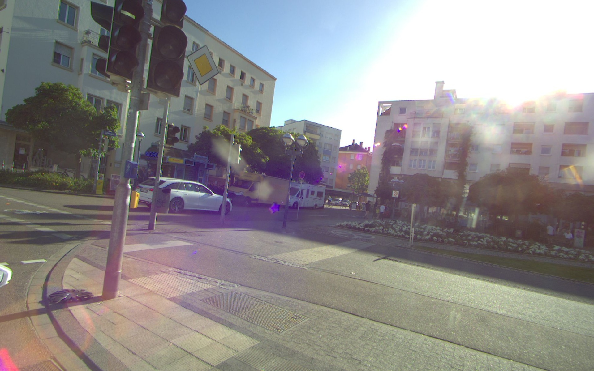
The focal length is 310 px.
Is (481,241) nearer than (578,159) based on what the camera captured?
Yes

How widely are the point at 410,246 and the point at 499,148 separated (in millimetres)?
42180

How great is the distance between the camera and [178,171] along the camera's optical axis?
2254 cm

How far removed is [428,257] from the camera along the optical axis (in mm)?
9981

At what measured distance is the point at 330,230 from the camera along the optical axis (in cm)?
1388

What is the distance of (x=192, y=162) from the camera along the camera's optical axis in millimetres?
22465

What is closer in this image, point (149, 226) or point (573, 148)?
point (149, 226)

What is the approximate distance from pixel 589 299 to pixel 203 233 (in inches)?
389

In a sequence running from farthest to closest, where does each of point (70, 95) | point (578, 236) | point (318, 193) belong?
point (318, 193)
point (578, 236)
point (70, 95)

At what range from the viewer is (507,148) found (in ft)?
143

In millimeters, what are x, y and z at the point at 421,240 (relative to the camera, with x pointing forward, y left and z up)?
(13768, -5545, -2035)

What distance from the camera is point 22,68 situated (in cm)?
2186

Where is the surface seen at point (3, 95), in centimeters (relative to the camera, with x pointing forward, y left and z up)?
(2121, 2046, 659)

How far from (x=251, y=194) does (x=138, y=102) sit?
21.3 metres

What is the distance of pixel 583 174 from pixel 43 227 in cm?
5349

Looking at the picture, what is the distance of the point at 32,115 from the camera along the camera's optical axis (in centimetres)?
1673

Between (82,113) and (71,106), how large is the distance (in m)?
0.79

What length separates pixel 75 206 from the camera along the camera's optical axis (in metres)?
11.7

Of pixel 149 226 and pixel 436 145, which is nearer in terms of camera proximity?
pixel 149 226

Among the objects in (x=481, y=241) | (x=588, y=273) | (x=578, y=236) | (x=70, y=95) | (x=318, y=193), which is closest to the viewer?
(x=588, y=273)

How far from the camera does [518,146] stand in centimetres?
4436

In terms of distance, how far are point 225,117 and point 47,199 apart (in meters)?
28.8

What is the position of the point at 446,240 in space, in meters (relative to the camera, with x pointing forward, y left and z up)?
(14.05, -6.83, -2.10)
